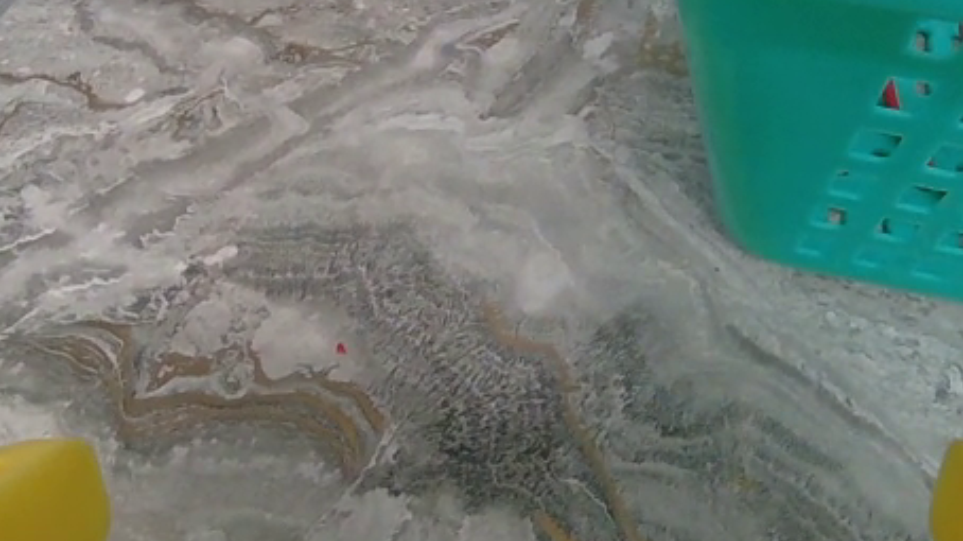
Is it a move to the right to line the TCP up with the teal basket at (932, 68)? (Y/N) Y
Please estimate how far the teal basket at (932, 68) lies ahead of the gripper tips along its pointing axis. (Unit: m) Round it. About 0.03 metres, forward only.
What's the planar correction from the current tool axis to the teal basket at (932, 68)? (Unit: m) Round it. Move the gripper 0.05 metres right and 0.04 metres up.
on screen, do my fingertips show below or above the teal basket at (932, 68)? In the picture, the fingertips are below the teal basket at (932, 68).
